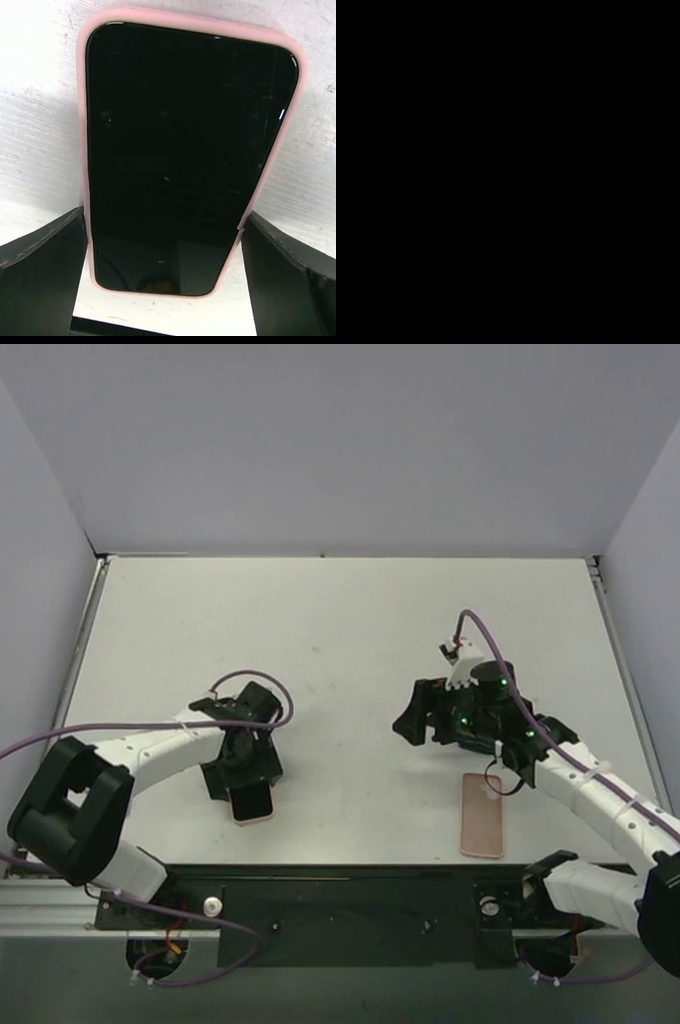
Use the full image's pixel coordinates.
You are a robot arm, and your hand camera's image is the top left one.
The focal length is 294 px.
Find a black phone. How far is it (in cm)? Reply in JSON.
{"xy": [176, 149], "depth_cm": 11.4}
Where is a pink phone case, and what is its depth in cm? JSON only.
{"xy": [183, 22], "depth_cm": 8.9}
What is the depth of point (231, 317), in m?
0.214
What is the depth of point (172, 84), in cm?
9.8
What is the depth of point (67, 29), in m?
0.097
